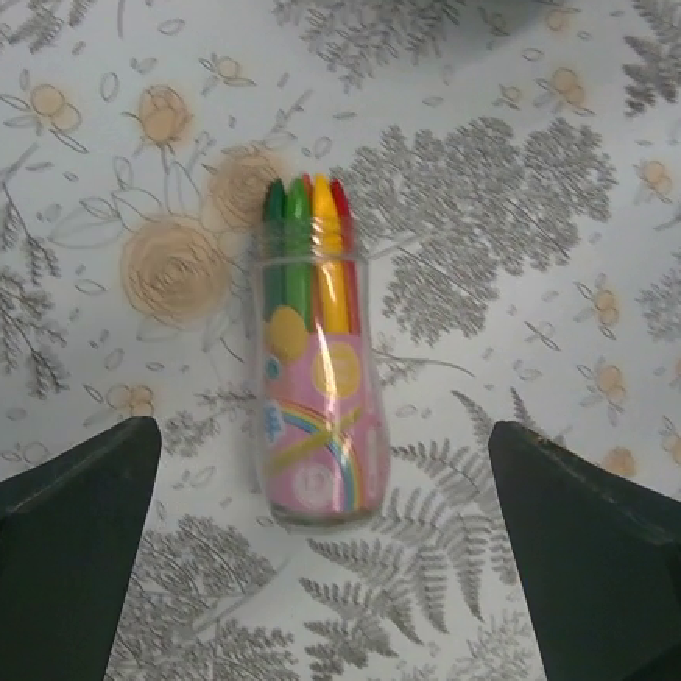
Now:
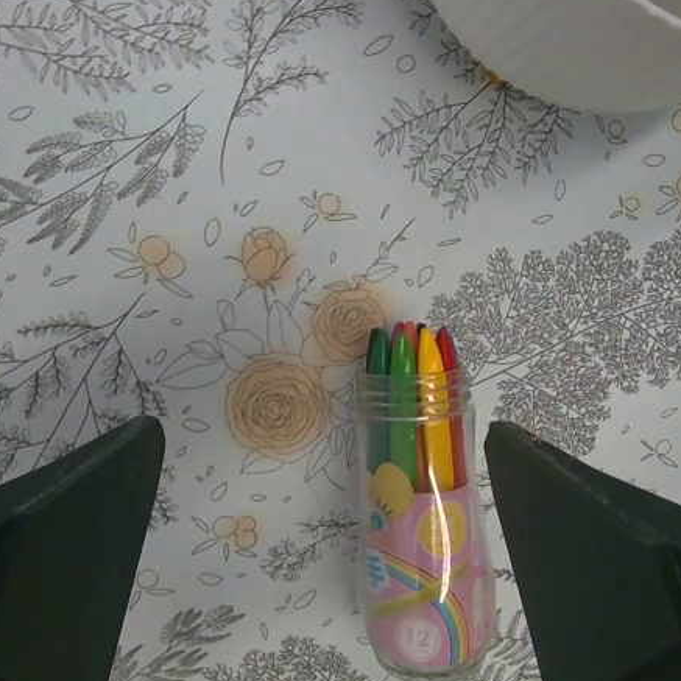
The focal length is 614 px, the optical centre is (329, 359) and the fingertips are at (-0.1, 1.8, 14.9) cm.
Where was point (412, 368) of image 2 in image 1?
[306, 211]
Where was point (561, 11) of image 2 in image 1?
out of view
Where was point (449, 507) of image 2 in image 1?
[342, 350]
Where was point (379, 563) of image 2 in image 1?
[275, 412]
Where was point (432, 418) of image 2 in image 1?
[326, 260]
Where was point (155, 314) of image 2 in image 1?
[47, 167]
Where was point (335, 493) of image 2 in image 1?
[234, 363]
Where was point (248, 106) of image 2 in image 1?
out of view
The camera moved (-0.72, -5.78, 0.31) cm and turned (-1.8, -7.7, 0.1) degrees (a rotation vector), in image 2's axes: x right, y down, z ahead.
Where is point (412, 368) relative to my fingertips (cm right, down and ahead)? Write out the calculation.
Match in image 1: (306, 211)
Lens distortion: small
Without the rotation = (306, 211) rotated by (1.8, 7.7, -0.1) degrees = (389, 190)
Disparity in y = 190 - 368 = -178 px
Pixels from centre = 190 - 359 = -169 px
Depth = (focal length · move down - pixels from centre · move ahead) / disparity = (614 · (-5.78) - (-169) · 0.31) / (-178) = (-3548.92 - (-52.39)) / (-178) = -3496.53 / (-178) = 19.6 cm
Right of the camera = (x - centre x) · depth / focal length = (412 - 329) · 19.6 / 614 = 2.6 cm
Down from the camera = (y - centre y) · depth / focal length = (368 - 359) · 19.6 / 614 = 0.3 cm
Offset = (right, down, depth) - fingertips = (2.6, 0.3, 19.6) - (-0.1, 1.8, 14.9) = (2.7, -1.5, 4.7) cm
Between the fingers? no
